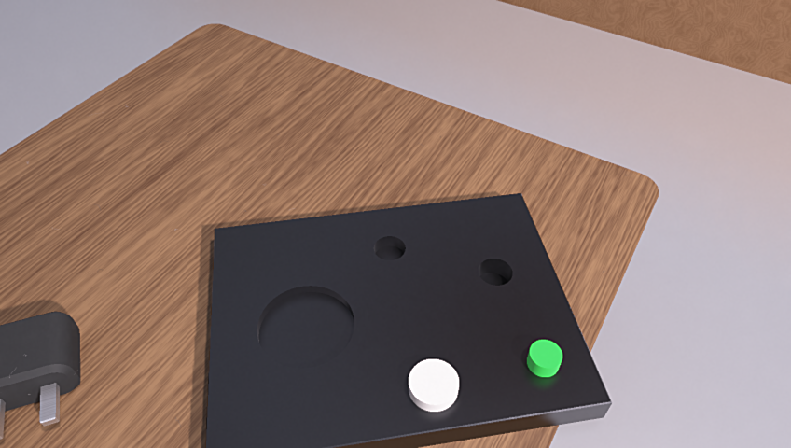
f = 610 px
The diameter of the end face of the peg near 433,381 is 2.1 cm.
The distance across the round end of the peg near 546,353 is 1.4 cm.
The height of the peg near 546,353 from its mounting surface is 0.8 cm.
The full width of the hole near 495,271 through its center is 1.7 cm.
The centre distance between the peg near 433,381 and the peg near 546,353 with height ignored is 5.1 cm.
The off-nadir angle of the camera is 42 deg.
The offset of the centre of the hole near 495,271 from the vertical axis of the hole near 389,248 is 5.6 cm.
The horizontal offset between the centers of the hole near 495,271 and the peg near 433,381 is 7.3 cm.
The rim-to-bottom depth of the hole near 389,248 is 0.8 cm.
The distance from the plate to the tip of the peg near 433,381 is 0.6 cm.
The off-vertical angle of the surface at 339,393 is 90 deg.
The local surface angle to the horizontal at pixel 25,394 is 90 deg.
